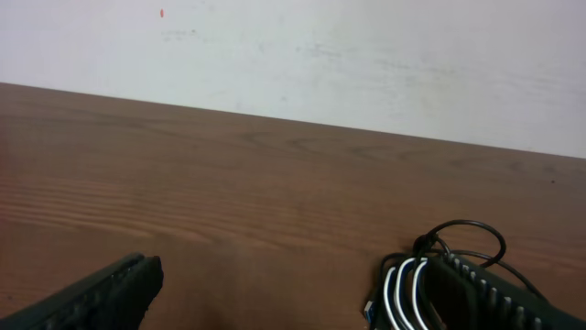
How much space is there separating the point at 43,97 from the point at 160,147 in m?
0.29

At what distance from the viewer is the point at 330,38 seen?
0.53 meters

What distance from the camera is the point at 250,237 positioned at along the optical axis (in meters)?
0.33

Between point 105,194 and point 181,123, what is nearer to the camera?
point 105,194

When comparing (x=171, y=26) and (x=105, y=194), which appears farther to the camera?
(x=171, y=26)

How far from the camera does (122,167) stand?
1.316ft

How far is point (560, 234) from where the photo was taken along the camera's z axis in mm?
413

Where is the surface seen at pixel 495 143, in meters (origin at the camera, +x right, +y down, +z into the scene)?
(0.443, -0.049, 0.650)

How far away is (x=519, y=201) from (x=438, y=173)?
0.13 m

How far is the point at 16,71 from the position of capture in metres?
0.55

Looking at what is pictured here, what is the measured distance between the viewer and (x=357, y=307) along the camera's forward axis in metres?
0.27

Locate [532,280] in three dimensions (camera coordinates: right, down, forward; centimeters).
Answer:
(26.7, 13.0, 33.1)

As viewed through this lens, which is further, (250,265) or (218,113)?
(218,113)

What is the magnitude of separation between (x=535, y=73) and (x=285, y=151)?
515mm

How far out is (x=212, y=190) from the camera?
1.268 ft

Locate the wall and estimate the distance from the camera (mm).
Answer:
(367, 55), 548 mm

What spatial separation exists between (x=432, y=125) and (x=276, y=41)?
0.36m

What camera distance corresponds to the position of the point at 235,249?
30.9 centimetres
